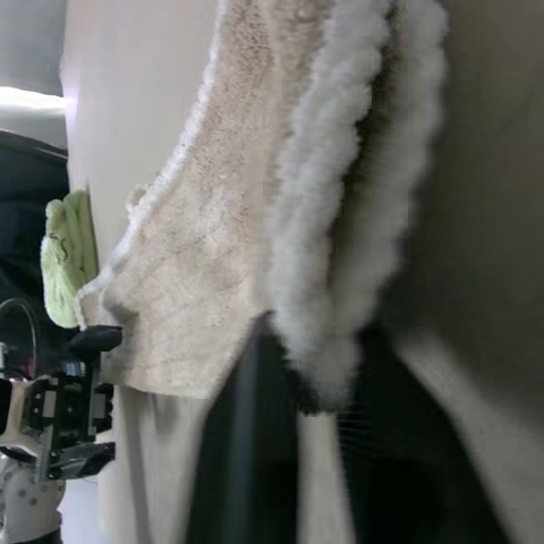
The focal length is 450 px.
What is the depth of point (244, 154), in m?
0.140
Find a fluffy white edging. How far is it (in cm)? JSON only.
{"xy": [141, 212], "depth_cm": 22.8}
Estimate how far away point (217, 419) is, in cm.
6.3
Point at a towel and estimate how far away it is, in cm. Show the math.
Position in the image: (67, 244)
Opposite edges: (63, 201), (74, 326)
Size in pixels = sqrt((74 - 63)^2 + (326 - 201)^2) = 125 px
Physical size ≈ 14.9 cm
Depth = focal length * physical size / size in pixels = 450 * 14.9 / 125 = 53.6 cm
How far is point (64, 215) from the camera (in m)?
0.523
